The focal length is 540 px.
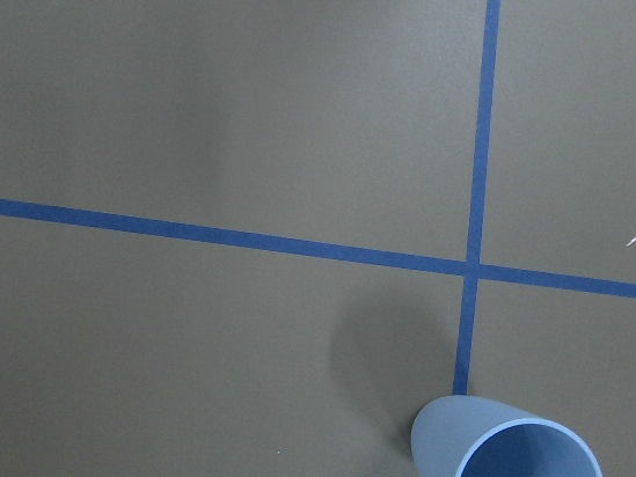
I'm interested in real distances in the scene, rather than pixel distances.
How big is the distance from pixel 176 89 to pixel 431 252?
7.84 inches

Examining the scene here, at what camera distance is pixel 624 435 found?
374 mm

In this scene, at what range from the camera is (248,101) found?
1.158 feet

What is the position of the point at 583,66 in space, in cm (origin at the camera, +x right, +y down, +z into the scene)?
(19.0, -12.4, 38.6)

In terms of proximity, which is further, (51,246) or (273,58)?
(273,58)

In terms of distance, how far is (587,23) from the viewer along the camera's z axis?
389 mm

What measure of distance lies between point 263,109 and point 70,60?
125mm

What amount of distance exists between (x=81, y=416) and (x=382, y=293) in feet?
0.664

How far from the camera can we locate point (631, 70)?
39.1cm

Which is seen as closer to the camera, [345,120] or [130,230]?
[130,230]

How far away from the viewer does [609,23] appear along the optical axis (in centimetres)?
39.1

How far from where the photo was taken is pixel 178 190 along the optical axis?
34.4 cm

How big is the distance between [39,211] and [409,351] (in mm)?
251

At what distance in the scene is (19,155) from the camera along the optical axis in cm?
33.2

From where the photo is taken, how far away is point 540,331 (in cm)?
37.0

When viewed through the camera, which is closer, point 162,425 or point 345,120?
point 162,425

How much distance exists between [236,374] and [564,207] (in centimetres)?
25.1

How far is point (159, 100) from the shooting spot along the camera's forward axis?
0.345 meters

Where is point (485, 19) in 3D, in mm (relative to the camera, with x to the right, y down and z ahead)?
(118, -155, 379)

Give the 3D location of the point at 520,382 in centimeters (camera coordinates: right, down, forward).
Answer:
(13.7, 9.8, 36.6)

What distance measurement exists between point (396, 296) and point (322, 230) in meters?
0.066
